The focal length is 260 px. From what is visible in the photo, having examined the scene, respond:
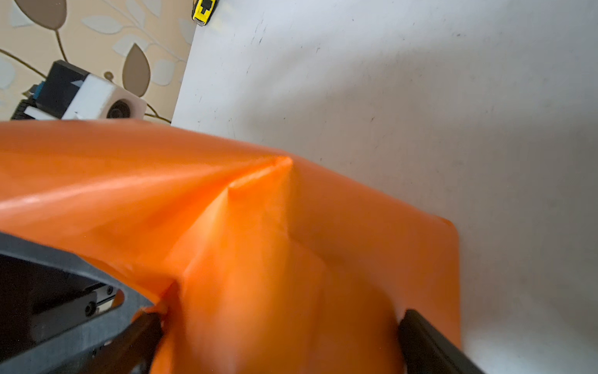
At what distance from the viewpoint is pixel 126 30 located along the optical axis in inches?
21.66

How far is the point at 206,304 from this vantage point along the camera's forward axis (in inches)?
3.10

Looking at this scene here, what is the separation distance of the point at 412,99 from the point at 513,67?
5.1 cm

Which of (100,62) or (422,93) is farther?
(100,62)

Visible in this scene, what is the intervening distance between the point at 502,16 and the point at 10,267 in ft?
0.91

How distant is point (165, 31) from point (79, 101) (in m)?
0.57

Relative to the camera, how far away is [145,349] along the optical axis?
0.08m

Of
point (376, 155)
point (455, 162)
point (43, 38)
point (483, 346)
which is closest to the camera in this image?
point (483, 346)

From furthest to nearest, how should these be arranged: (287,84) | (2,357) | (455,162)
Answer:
(287,84) → (455,162) → (2,357)

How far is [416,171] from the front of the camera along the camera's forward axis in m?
0.17

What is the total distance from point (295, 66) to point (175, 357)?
264 millimetres

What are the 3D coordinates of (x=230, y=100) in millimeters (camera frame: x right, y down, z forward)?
(-101, -120, 372)

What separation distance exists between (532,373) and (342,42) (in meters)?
0.23

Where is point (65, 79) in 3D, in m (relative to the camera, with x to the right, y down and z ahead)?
(-0.156, -0.067, 0.158)

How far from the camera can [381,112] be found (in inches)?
7.71

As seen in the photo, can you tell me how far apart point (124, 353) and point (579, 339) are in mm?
171

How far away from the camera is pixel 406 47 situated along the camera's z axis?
0.19 metres

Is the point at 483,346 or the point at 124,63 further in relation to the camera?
the point at 124,63

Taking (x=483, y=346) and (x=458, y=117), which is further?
(x=458, y=117)

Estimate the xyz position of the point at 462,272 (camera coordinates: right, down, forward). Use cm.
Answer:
(8.6, 4.2, 14.8)

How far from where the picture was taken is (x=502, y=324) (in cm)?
13.4

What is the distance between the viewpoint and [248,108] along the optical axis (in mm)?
330

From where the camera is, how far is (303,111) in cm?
25.4
